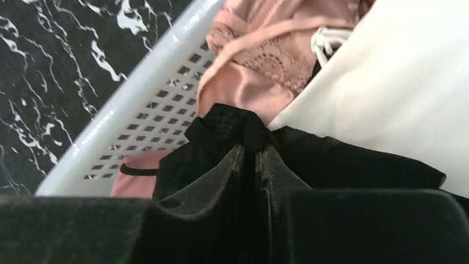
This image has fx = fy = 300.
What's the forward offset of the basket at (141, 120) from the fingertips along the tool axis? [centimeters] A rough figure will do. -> 3 centimeters from the fingertips.
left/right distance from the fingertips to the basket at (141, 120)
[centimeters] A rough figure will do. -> 7 centimeters left, approximately.
